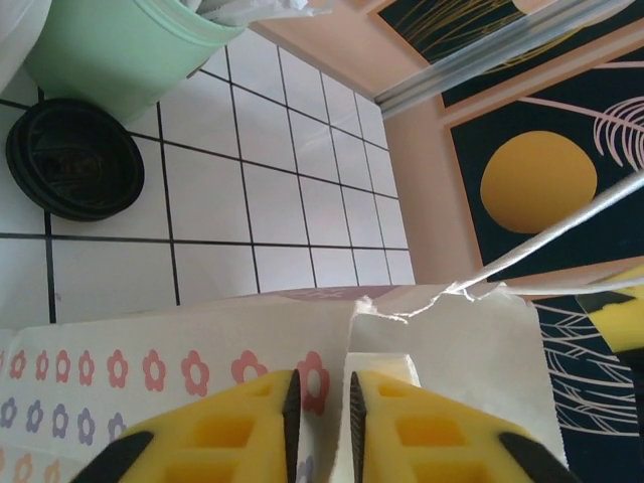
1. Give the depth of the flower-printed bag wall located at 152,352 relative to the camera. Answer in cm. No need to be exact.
15 cm
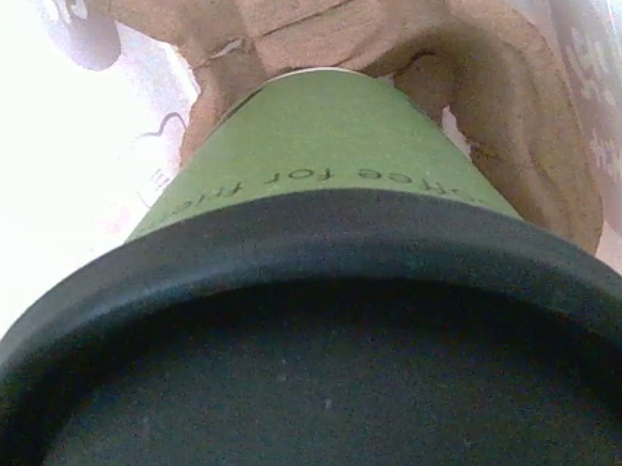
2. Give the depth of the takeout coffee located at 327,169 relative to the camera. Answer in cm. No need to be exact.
8 cm
